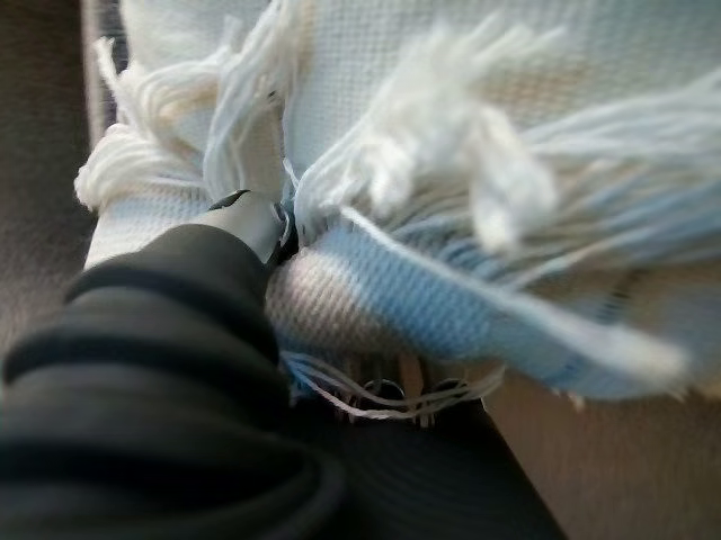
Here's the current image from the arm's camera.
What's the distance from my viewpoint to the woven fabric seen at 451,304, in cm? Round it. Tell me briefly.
The depth of the woven fabric seen at 451,304 is 8 centimeters.

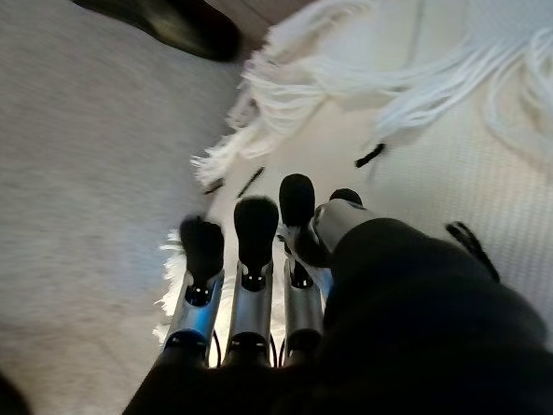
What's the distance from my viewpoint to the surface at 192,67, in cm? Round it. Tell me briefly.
The depth of the surface at 192,67 is 38 centimeters.

